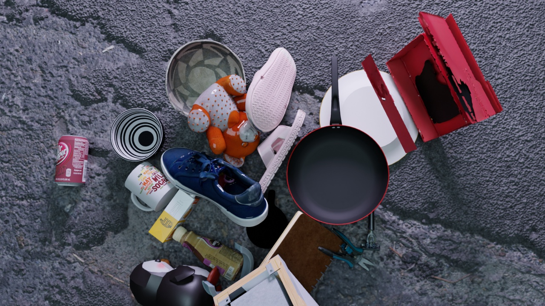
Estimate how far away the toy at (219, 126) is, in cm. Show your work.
Opposite edges: (200, 94), (254, 150)
Actual size parallel to the image plane ~ 16.7 cm
Size in pixels = sqrt((254 - 200)**2 + (150 - 94)**2) = 78 px
Focal length ~ 390 px
Distance = focal length * actual size / size in pixels = 390 * 16.7 / 78 = 83.5 cm
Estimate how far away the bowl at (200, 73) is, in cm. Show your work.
Opposite edges: (168, 98), (237, 56)
Actual size parallel to the image plane ~ 18.3 cm
Size in pixels = sqrt((237 - 168)**2 + (98 - 56)**2) = 81 px
Distance = focal length * actual size / size in pixels = 390 * 18.3 / 81 = 88.1 cm
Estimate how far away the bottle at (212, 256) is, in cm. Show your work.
Opposite edges: (175, 230), (239, 270)
Actual size parallel to the image plane ~ 16.8 cm
Size in pixels = sqrt((239 - 175)**2 + (270 - 230)**2) = 75 px
Distance = focal length * actual size / size in pixels = 390 * 16.8 / 75 = 87.4 cm
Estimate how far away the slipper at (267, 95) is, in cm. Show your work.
Opposite edges: (285, 48), (256, 129)
Actual size parallel to the image plane ~ 18.9 cm
Size in pixels = sqrt((285 - 256)**2 + (129 - 48)**2) = 86 px
Distance = focal length * actual size / size in pixels = 390 * 18.9 / 86 = 85.7 cm
